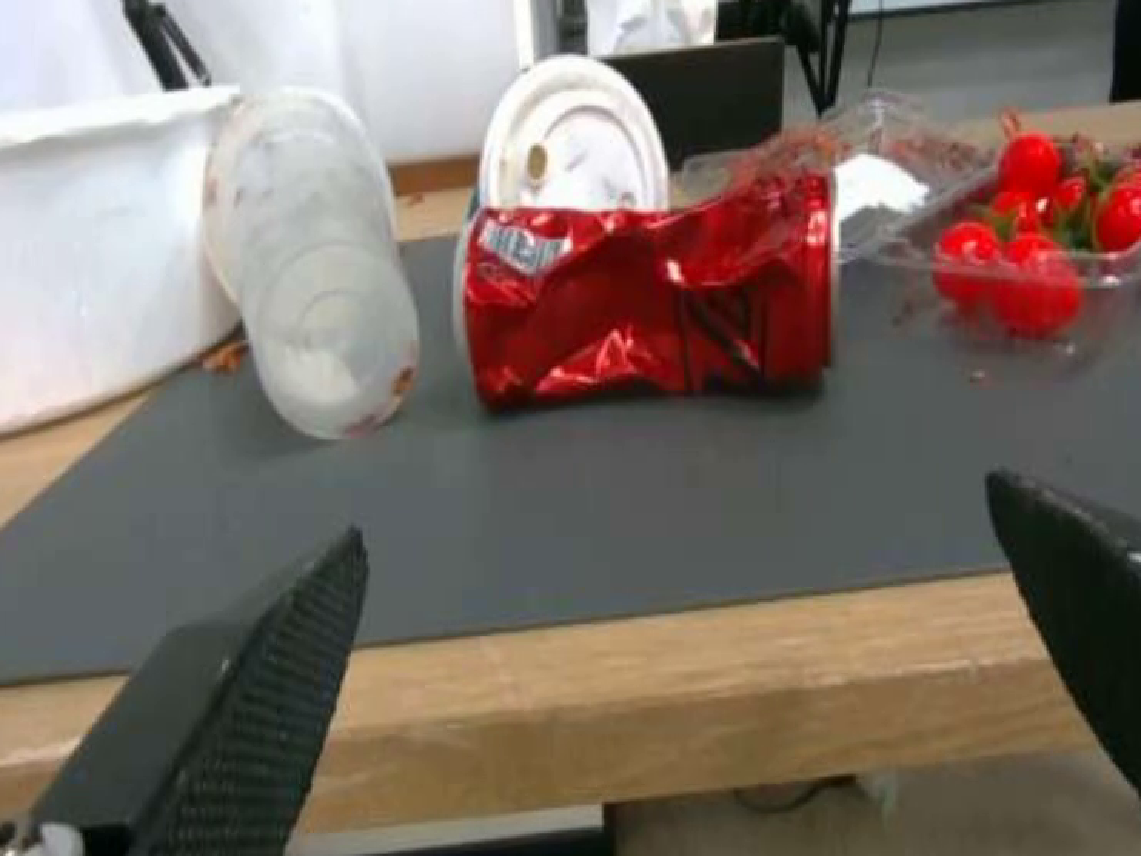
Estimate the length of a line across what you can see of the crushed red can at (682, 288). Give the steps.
True size ≈ 12.8 cm
Edge pixels: (455, 303), (832, 279)
Size in pixels = √((832 − 455)² + (303 − 279)²) = 378 px
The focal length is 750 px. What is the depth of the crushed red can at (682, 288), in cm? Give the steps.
Depth = focal length × true size / size in pixels = 750 × 12.8 / 378 = 25.4 cm
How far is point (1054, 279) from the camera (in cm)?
26.5
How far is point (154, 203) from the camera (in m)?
0.333
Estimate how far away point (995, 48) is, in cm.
262.1
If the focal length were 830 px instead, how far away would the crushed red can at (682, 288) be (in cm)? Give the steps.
Depth = focal length × true size / size in pixels = 830 × 12.8 / 378 = 28.1 cm
